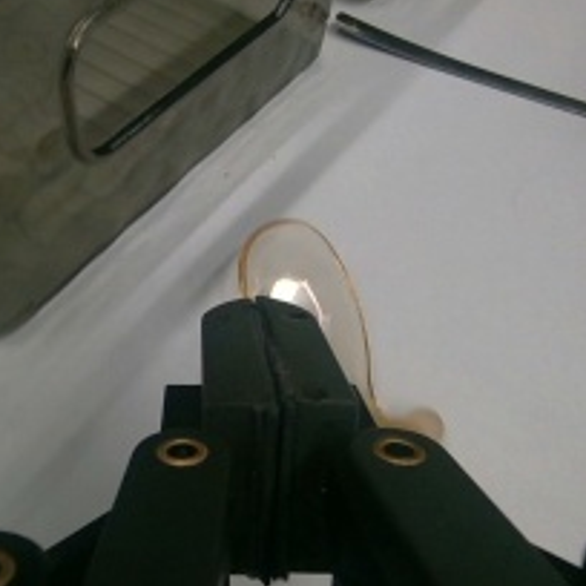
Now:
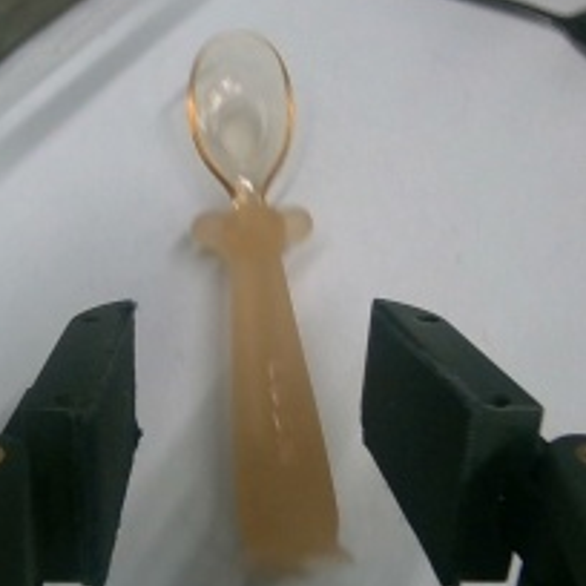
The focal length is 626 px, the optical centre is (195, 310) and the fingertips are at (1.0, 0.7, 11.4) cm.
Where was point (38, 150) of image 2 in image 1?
[220, 287]
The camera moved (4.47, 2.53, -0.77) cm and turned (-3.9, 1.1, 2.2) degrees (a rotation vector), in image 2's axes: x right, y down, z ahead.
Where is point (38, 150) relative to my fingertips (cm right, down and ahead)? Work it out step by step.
Match in image 1: (220, 287)
Lens distortion: small
Corrected for the turn = (220, 287) rotated by (3.9, -1.1, -2.2) degrees = (206, 243)
Parallax in x = 206 - 38 = 168 px
Pixels from centre = 206 - 195 = 11 px
Depth = (focal length * move right - pixels from centre * move ahead) / parallax = (626 * 4.47 - 11 * (-0.77)) / 168 = (2798.22 - (-8.47)) / 168 = 2806.69 / 168 = 16.7 cm
Right of the camera = (x - centre x) * depth / focal length = (38 - 195) * 16.7 / 626 = -4.2 cm
Down from the camera = (y - centre y) * depth / focal length = (150 - 310) * 16.7 / 626 = -4.3 cm
From the fingertips = (right, down, depth) - fingertips = (-4.2, -4.3, 16.7) - (1.0, 0.7, 11.4) = (-5.2, -5.0, 5.3) cm
Would closing now pinch that exact spot? no
